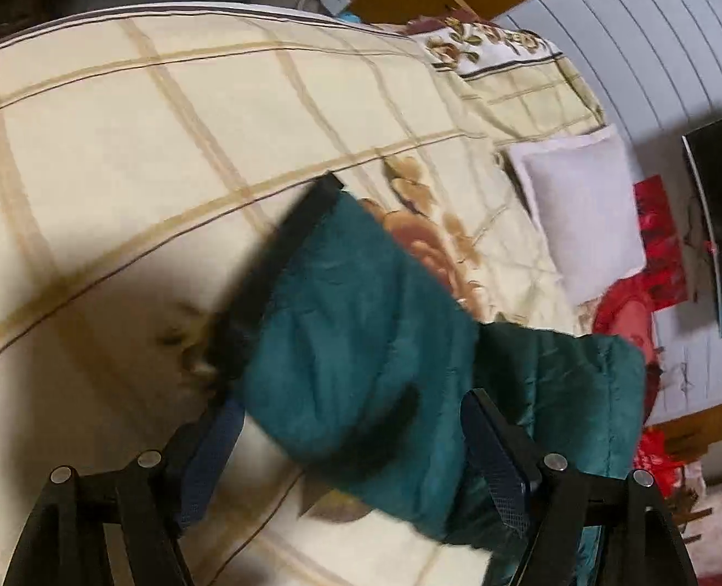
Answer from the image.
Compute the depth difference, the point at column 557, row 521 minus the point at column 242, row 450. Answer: Roughly -65 millimetres.
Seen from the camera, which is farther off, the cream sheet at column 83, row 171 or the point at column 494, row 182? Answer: The point at column 494, row 182.
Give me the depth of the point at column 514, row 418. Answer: Roughly 157 millimetres.
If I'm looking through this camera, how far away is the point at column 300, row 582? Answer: Roughly 105 millimetres.
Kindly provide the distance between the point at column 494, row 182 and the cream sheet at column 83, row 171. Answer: Roughly 461 millimetres.
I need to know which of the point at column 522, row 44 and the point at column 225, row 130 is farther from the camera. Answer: The point at column 522, row 44.
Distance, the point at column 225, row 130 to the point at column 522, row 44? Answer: Roughly 748 millimetres.
